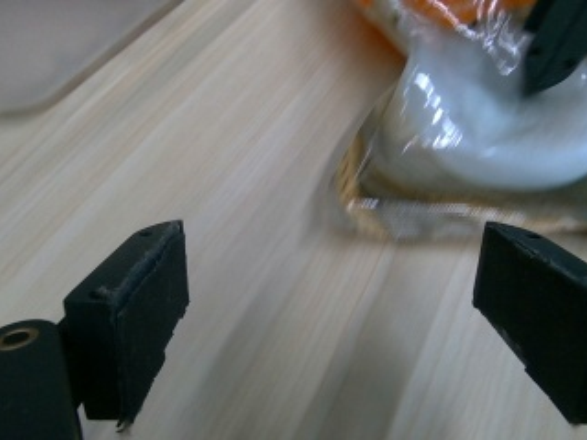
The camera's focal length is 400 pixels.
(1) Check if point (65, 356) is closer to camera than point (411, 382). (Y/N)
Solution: Y.
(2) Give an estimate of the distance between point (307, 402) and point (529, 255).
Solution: Around 0.077 meters.
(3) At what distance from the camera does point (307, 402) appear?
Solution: Around 0.121 meters.
